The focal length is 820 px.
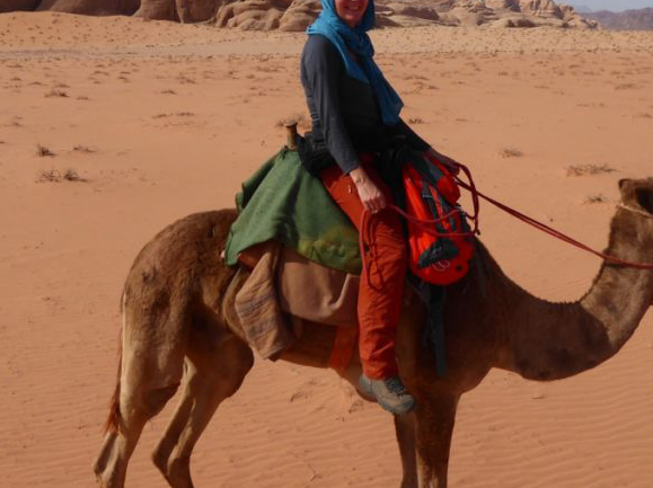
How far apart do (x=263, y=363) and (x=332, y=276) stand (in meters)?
4.44

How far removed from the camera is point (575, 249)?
1230 cm

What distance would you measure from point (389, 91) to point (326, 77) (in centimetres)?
50

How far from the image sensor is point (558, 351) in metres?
4.40

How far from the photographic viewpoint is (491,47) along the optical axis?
53.3 m

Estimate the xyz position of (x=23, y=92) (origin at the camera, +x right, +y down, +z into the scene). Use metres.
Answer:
(-10.59, -5.30, 29.40)

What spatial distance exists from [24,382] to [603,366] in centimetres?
573

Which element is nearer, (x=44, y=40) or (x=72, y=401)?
(x=72, y=401)

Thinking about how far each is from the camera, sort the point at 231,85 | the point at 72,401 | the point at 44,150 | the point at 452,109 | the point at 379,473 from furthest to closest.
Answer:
the point at 231,85, the point at 452,109, the point at 44,150, the point at 72,401, the point at 379,473

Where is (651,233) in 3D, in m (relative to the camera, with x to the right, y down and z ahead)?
(1.76, -0.05, 4.36)

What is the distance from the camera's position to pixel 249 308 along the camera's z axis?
435 cm

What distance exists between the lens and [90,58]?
161 feet

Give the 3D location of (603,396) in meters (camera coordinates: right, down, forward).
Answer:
(2.64, 1.45, 7.72)

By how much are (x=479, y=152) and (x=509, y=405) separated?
469 inches

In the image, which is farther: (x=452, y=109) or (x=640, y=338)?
(x=452, y=109)

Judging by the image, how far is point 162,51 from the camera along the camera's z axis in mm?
55296

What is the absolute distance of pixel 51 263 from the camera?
11.6 metres

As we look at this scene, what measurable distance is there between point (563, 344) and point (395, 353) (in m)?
0.94

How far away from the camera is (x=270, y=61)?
1714 inches

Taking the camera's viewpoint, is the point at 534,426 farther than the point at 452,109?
No

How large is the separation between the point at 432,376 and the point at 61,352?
5564 millimetres

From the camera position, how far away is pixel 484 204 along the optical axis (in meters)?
15.0

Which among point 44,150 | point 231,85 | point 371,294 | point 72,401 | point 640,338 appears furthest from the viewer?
point 231,85
